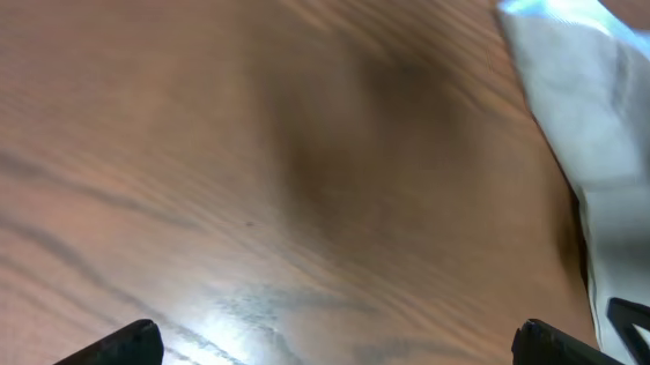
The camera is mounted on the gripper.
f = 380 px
Question: What's the spacing between the jaw tips and the shorts seen at column 615, row 128 in millimeters?
Answer: 336 millimetres away.

